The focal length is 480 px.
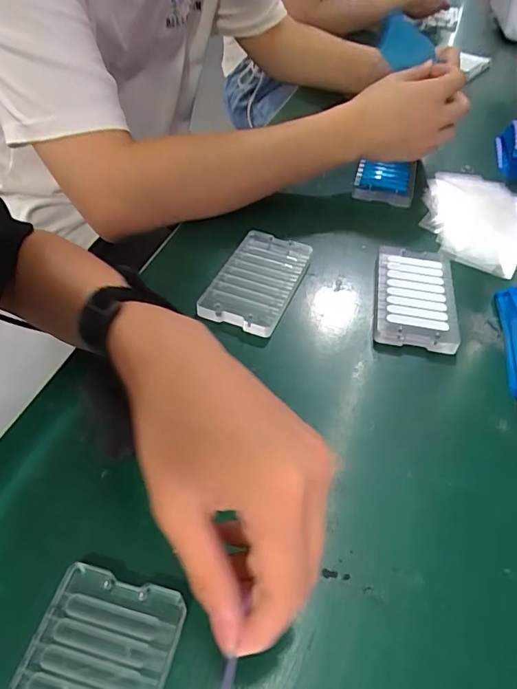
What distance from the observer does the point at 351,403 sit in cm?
35.7

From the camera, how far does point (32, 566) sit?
27.2cm

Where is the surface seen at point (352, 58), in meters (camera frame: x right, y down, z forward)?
(0.126, -0.384, 0.638)

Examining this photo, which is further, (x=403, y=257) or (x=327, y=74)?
(x=327, y=74)

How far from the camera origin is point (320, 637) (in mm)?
253

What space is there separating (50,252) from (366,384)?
25.0cm

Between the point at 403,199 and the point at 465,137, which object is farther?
the point at 465,137

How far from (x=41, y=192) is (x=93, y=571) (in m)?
0.557

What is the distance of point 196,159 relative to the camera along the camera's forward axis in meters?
0.450

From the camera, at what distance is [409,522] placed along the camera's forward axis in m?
0.299

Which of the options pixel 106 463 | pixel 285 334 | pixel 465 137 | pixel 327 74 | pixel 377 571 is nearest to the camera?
pixel 377 571

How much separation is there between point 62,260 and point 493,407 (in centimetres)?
32.7

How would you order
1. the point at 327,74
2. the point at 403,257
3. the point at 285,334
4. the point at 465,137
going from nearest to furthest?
the point at 285,334 → the point at 403,257 → the point at 327,74 → the point at 465,137

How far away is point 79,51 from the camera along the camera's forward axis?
1.435 ft

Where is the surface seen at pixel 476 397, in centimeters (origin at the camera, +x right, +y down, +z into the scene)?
(16.6, 4.0, 36.1)

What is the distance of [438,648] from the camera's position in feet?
0.820

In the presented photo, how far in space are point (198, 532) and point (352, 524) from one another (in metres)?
0.128

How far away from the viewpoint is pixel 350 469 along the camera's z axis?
0.323m

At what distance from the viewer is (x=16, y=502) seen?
297mm

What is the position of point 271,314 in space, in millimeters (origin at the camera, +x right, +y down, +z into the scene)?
(11, -25, 397)

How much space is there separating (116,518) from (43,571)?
0.153 ft

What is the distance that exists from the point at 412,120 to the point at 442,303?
0.219 metres

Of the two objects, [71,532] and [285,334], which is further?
[285,334]
